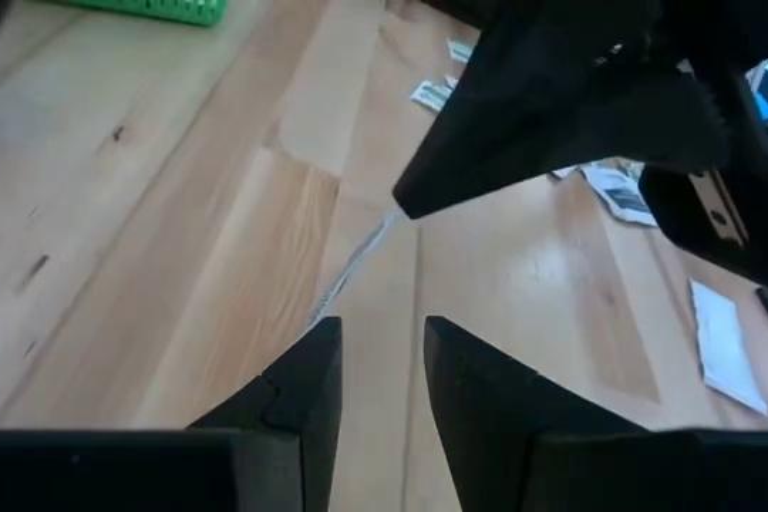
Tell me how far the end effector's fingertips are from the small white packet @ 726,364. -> roughly 0.257 meters
